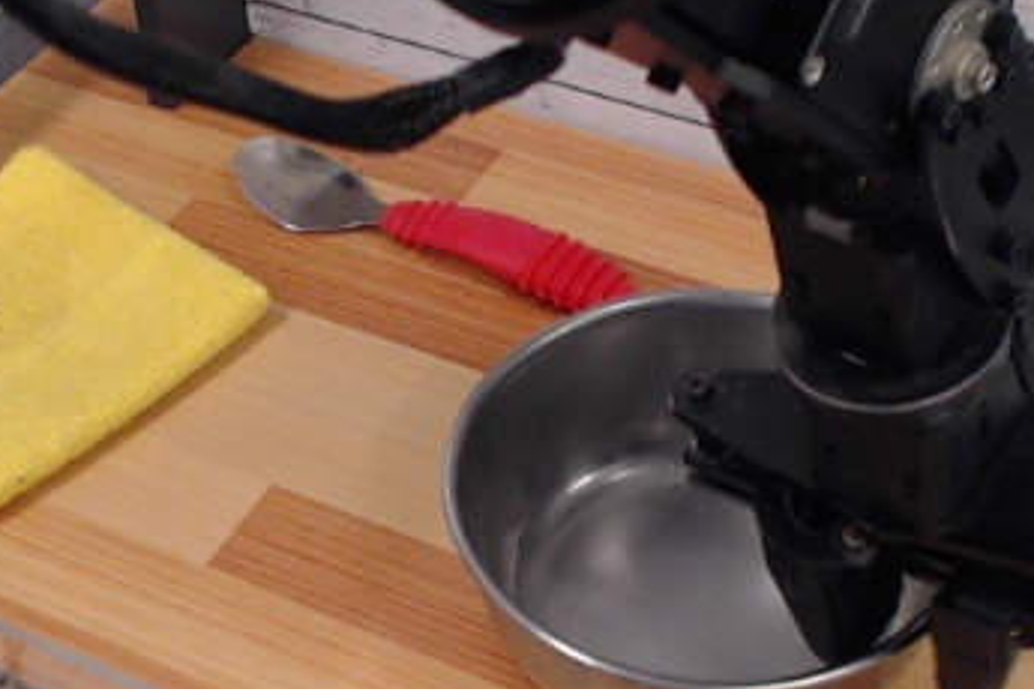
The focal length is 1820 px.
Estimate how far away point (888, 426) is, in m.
0.297
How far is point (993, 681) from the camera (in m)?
0.349
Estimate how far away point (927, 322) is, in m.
0.284
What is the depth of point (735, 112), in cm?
24.8
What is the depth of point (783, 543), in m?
0.358
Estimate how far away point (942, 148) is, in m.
0.244
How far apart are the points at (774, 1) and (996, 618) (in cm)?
15.3
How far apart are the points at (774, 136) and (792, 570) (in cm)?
13.3
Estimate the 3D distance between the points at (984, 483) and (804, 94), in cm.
13.0
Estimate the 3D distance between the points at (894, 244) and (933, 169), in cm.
2.4
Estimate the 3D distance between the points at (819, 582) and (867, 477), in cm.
4.5
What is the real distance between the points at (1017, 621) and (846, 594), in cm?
5.0
